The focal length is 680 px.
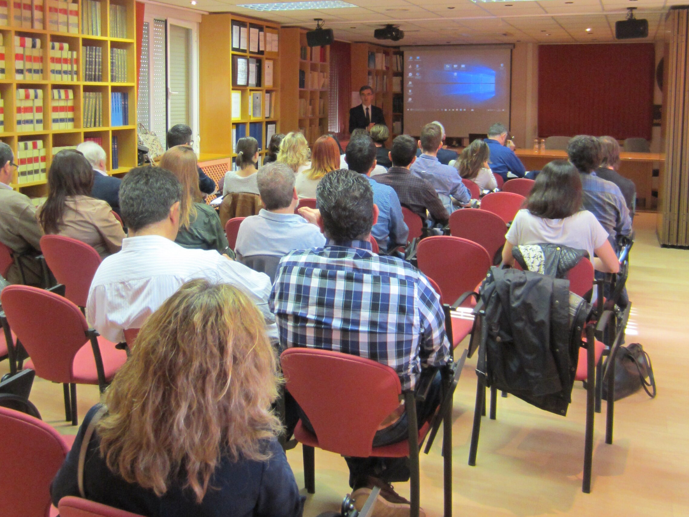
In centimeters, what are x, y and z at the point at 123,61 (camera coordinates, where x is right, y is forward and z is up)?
(-220, 676, 197)

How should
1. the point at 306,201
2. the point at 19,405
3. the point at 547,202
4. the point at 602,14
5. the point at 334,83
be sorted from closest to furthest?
the point at 19,405 < the point at 547,202 < the point at 306,201 < the point at 602,14 < the point at 334,83

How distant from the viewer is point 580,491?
271cm

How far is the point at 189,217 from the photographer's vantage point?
3.47 metres

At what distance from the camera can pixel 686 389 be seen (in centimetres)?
373

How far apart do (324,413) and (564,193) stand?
1855 mm

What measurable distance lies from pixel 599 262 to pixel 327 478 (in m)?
1.83

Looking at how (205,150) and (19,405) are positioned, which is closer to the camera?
(19,405)

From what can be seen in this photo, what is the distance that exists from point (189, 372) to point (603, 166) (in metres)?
4.52

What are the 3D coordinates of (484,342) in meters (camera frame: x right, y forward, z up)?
(0.55, 2.65, -0.33)

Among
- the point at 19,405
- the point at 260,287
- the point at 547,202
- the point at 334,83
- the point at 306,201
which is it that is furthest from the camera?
the point at 334,83

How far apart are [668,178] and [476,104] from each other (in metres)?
6.29

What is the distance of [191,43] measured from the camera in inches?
341

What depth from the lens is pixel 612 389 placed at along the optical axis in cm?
297

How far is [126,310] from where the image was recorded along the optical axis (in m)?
2.32

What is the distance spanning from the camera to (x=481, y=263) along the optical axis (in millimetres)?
3628

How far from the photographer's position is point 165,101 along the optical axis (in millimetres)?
8327

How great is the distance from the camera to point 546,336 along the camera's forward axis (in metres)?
2.50

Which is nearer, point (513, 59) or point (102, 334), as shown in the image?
point (102, 334)

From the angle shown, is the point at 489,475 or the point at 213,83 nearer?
the point at 489,475

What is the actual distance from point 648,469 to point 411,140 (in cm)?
269

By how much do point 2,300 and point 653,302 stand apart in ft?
15.6

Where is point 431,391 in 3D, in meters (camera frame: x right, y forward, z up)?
(0.30, 2.31, -0.46)
